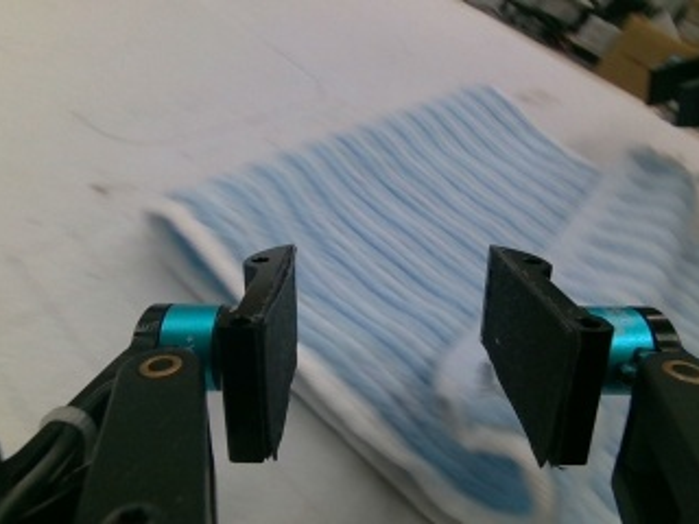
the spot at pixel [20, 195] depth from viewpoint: 16.4 cm.
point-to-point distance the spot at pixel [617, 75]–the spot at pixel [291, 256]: 312.2 cm.
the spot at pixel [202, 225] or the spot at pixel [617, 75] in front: The spot at pixel [202, 225].
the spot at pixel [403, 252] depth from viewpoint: 20.3 cm.
